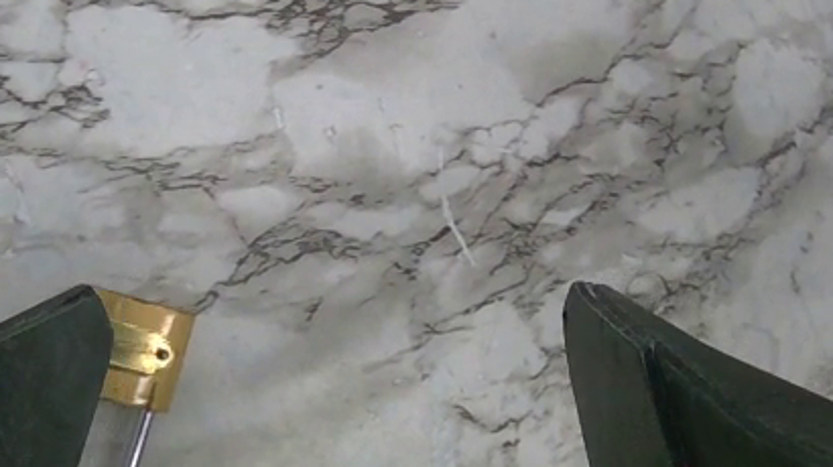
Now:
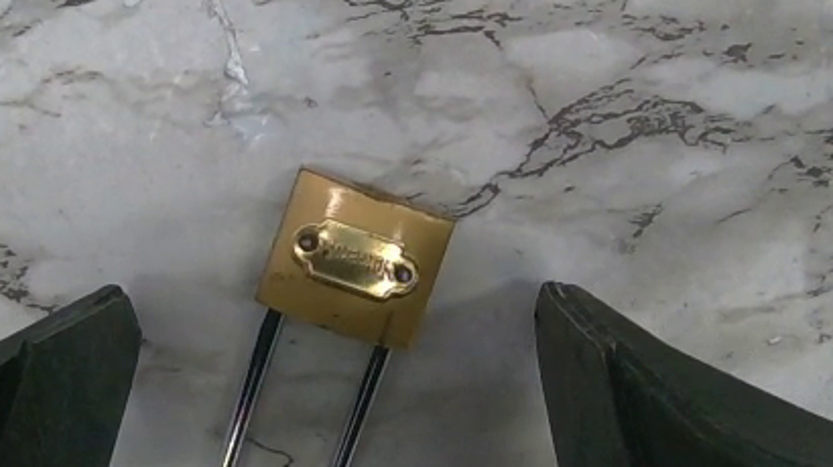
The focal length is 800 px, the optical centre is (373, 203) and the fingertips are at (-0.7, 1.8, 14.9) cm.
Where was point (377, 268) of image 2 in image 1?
[145, 351]
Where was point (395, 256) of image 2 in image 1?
[157, 342]
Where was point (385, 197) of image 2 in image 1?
[146, 302]
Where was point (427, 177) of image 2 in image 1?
[168, 288]
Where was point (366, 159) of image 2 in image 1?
[125, 278]
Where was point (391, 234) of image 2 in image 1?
[154, 326]
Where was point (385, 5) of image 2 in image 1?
[134, 169]
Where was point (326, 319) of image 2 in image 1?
[108, 393]
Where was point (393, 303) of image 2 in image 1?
[156, 377]
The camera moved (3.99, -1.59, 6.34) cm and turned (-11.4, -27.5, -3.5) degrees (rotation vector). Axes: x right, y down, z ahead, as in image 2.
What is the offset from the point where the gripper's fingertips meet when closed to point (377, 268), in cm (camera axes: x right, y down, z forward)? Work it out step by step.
Match in image 1: (145, 351)
Lens distortion: small
Corrected for the turn = (145, 351) rotated by (11.4, 27.5, 3.5) degrees = (535, 184)
Disparity in x = 535 − 377 = 158 px
Pixels from centre = 535 − 373 = 162 px
Depth = (focal length × move right − pixels from centre × move ahead) ÷ disparity = (800 × 3.99 − 162 × 6.34) ÷ 158 = (3192 − 1027.08) ÷ 158 = 2164.92 ÷ 158 = 13.7 cm
Right of the camera = (x − centre x) × depth ÷ focal length = (377 − 373) × 13.7 ÷ 800 = 0.1 cm
Down from the camera = (y − centre y) × depth ÷ focal length = (268 − 203) × 13.7 ÷ 800 = 1.1 cm
Offset = (right, down, depth) − fingertips = (0.1, 1.1, 13.7) − (-0.7, 1.8, 14.9) = (0.8, -0.7, -1.2) cm
If I closed now, would that point be between the fingertips? maybe
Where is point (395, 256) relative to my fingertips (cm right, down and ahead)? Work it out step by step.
Match in image 1: (157, 342)
Lens distortion: small
Corrected for the turn = (157, 342) rotated by (11.4, 27.5, 3.5) degrees = (547, 177)
Disparity in x = 547 − 395 = 152 px
Pixels from centre = 547 − 373 = 174 px
Depth = (focal length × move right − pixels from centre × move ahead) ÷ disparity = (800 × 3.99 − 174 × 6.34) ÷ 152 = (3192 − 1103.16) ÷ 152 = 2088.84 ÷ 152 = 13.7 cm
Right of the camera = (x − centre x) × depth ÷ focal length = (395 − 373) × 13.7 ÷ 800 = 0.4 cm
Down from the camera = (y − centre y) × depth ÷ focal length = (256 − 203) × 13.7 ÷ 800 = 0.9 cm
Offset = (right, down, depth) − fingertips = (0.4, 0.9, 13.7) − (-0.7, 1.8, 14.9) = (1.1, -0.9, -1.2) cm
If I closed now, would that point be between the fingertips? maybe
